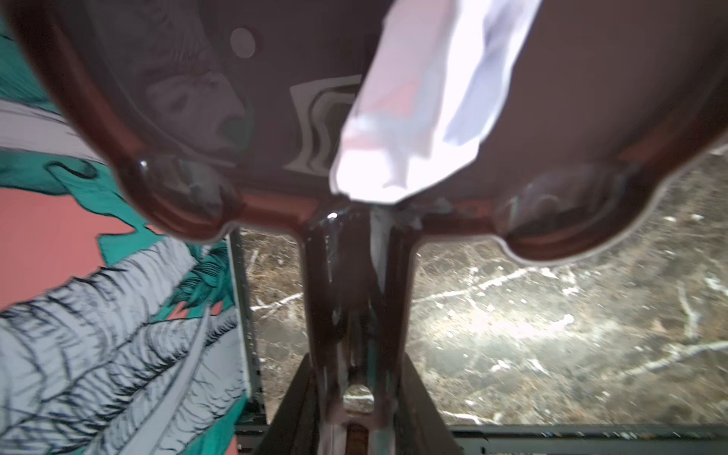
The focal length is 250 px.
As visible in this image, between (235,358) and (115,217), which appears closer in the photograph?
(115,217)

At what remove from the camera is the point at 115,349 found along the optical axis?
28.9 centimetres

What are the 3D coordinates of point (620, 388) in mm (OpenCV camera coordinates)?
(363, 216, 350)

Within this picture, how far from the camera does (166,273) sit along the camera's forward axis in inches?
14.28

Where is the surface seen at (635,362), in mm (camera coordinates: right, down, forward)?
(378, 180, 346)

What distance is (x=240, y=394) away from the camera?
486 millimetres

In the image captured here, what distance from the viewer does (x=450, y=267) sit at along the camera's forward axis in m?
0.38

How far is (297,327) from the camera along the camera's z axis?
1.411 ft

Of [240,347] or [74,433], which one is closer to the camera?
[74,433]

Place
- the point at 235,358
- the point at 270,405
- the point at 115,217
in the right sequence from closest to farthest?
1. the point at 115,217
2. the point at 270,405
3. the point at 235,358

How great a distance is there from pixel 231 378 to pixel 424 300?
14.75 inches

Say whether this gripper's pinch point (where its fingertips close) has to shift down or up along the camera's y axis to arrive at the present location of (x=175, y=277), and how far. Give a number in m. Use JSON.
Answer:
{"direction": "down", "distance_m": 0.028}

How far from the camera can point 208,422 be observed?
40.4 cm

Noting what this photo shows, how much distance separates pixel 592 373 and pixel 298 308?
43.7 cm

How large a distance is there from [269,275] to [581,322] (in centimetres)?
46.9

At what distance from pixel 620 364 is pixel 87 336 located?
65.1cm

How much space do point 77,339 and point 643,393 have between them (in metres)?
0.69

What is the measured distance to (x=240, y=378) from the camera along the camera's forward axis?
0.49 metres

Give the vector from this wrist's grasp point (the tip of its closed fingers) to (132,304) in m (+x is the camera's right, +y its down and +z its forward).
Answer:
(-0.274, 0.046, 0.218)

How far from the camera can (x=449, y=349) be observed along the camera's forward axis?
1.273 ft

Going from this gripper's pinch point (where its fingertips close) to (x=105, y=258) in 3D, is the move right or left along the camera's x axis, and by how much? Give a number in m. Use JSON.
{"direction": "left", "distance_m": 0.284}

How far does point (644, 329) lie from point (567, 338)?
92 mm

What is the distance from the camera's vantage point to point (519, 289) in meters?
0.37

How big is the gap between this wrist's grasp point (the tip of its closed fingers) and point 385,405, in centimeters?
2.8

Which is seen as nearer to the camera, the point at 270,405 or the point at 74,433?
the point at 74,433

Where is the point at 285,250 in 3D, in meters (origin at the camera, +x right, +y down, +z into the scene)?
(-0.119, 0.046, 0.428)

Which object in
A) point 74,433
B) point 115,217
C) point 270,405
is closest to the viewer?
point 74,433
